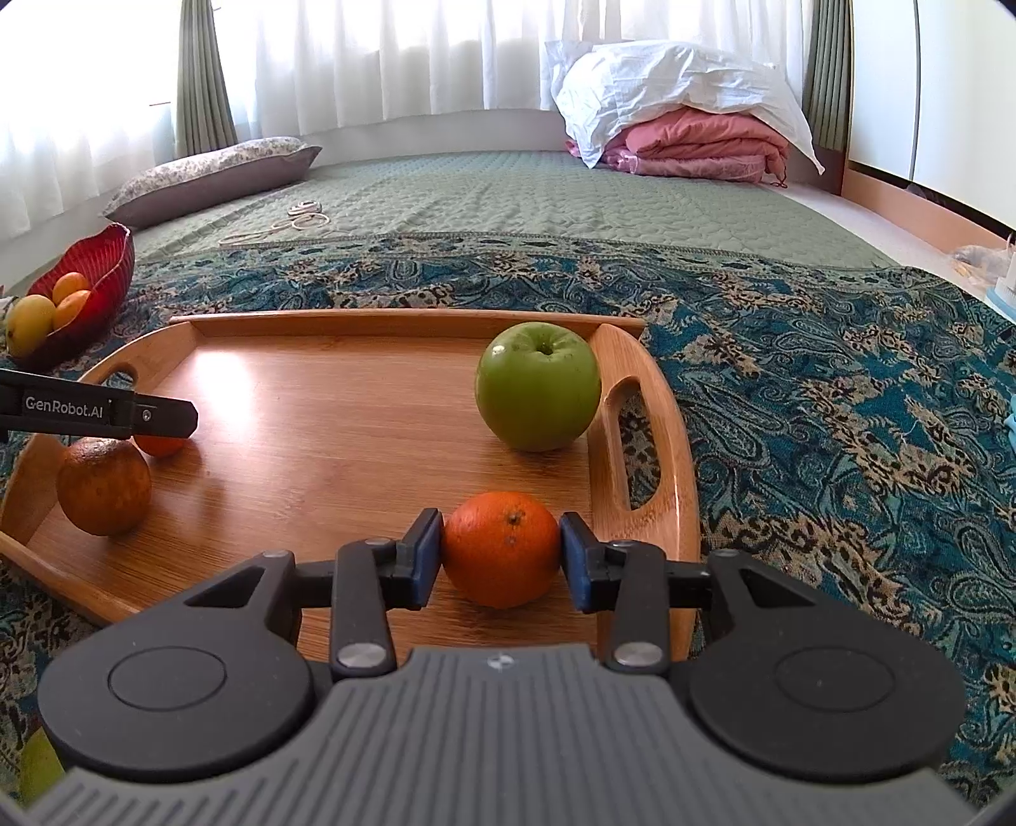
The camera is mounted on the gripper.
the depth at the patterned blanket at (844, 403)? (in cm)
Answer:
About 25.3 centimetres.
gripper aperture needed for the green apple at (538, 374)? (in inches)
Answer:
About 2.2 inches.
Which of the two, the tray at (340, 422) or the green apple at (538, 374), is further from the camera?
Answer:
The tray.
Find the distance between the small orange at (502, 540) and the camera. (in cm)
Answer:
About 12.2 centimetres.
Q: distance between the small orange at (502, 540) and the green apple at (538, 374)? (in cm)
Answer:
About 9.0 centimetres.
